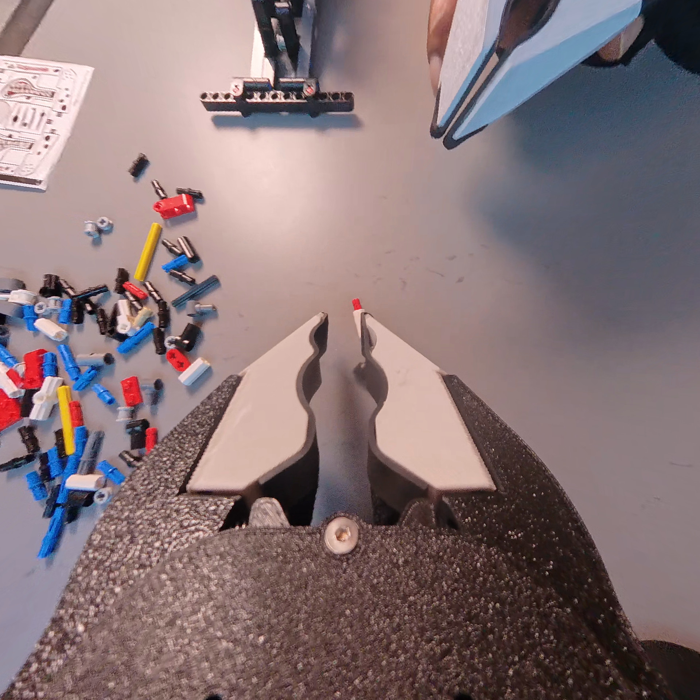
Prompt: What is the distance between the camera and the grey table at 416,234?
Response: 17.9 centimeters

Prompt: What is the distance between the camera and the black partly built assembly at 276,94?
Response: 19.3 centimeters

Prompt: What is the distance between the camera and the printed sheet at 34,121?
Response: 21.3 centimeters

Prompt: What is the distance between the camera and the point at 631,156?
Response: 18.0 centimeters

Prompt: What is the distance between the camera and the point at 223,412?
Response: 8.2 centimeters

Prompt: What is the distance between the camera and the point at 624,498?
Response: 14.4 centimeters

